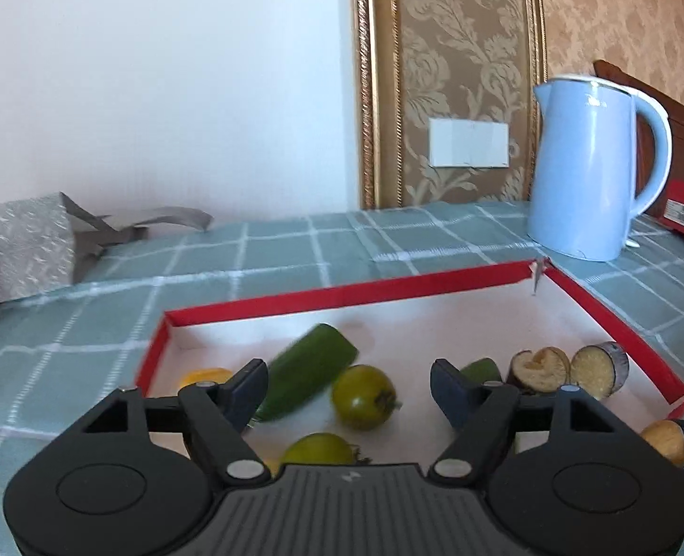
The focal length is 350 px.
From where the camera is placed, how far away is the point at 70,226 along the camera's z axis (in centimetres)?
33.6

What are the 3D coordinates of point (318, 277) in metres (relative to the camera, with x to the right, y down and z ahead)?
(-0.023, 0.000, 0.353)

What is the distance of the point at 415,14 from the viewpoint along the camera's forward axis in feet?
1.581

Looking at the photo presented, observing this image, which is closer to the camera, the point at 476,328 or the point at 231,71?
the point at 476,328

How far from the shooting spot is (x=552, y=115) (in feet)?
1.176

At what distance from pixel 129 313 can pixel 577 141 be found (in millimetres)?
537

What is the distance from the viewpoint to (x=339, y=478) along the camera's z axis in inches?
2.26

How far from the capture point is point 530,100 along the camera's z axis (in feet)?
1.911

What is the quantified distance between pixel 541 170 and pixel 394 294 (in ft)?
0.984

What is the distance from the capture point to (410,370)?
8.75 inches

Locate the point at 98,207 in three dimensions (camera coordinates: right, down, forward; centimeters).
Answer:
(-50.2, -14.7, 59.4)

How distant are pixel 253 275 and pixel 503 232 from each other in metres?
0.327

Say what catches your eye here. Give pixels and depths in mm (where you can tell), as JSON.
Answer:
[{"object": "green tomato", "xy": [362, 396], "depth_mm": 164}, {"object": "pale blue kettle", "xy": [591, 169], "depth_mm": 340}, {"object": "green checked counter", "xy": [401, 235], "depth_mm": 451}, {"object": "red tray", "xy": [345, 295], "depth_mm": 262}, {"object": "grey patterned bag", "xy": [23, 245]}, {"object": "long green cucumber", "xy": [307, 377], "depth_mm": 189}]

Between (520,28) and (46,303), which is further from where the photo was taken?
(520,28)

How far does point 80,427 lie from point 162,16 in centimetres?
72.2

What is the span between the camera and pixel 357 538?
0.141 ft

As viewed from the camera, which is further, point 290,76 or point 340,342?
point 290,76

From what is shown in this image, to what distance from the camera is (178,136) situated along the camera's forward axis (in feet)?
1.908
